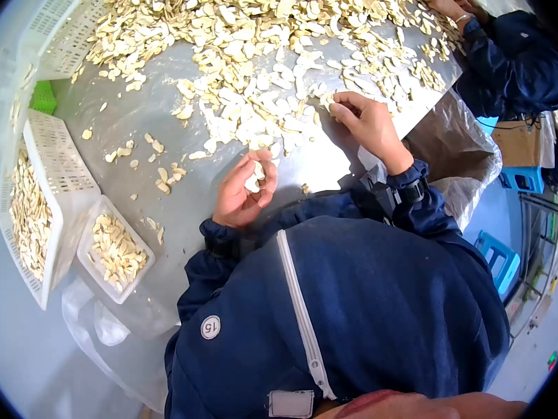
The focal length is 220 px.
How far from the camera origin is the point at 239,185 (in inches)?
13.14

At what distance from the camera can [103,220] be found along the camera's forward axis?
395 mm

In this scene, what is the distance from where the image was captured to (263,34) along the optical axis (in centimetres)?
30.5

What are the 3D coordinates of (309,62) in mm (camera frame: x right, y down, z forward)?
(60, -275, 331)

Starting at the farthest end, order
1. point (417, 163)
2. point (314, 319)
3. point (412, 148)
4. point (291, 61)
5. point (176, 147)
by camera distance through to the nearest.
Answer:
point (412, 148) > point (176, 147) > point (291, 61) > point (417, 163) > point (314, 319)

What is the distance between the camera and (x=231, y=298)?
0.22 meters

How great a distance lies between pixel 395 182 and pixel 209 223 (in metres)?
0.32

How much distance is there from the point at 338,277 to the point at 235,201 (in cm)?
21.2

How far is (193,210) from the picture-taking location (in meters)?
0.40

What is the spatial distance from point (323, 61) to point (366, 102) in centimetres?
14.2

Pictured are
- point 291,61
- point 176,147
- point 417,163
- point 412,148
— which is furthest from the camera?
point 412,148

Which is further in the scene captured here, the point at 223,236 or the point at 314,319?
the point at 223,236

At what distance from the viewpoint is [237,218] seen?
14.36 inches

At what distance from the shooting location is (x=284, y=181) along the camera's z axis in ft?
1.29

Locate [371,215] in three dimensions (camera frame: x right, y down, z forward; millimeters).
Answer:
(187, 12, 406)

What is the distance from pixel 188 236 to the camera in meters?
0.42

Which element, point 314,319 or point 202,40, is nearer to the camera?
point 314,319

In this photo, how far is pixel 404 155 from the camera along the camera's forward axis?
0.28 m

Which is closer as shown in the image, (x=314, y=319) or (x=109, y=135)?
(x=314, y=319)

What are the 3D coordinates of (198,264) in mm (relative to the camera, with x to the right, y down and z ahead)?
(-146, 100, 362)

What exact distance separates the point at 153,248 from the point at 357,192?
17.84 inches

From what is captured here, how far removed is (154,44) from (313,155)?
419mm

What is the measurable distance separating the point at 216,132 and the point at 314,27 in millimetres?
294
